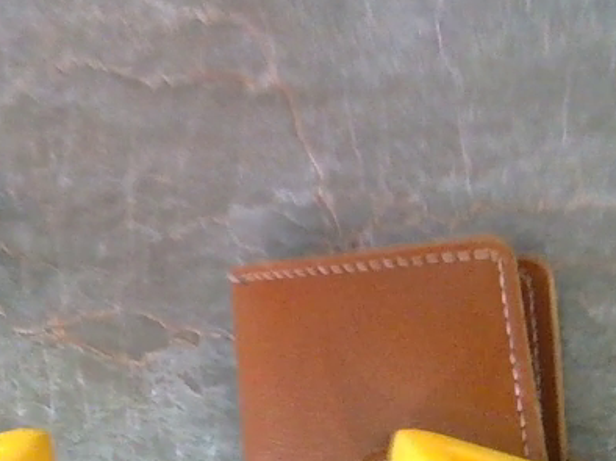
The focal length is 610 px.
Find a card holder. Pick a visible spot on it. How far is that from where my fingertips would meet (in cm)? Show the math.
Where the fingertips would meet: pixel (223, 459), depth ≈ 9.3 cm
Card holder: pixel (361, 347), depth ≈ 13.0 cm
Ahead = object depth − fingertip depth = 13.0 − 9.3 = 3.7 cm
Right of the fingertips ≈ 3.0 cm
Down from the fingertips ≈ -1.0 cm
Total distance = √(ahead² + right² + down²) = √(3.7² + 3.0² + (-1.0)²) = 4.9 cm
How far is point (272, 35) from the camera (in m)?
0.173
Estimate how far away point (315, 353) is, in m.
0.138
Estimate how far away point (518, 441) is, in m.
0.108
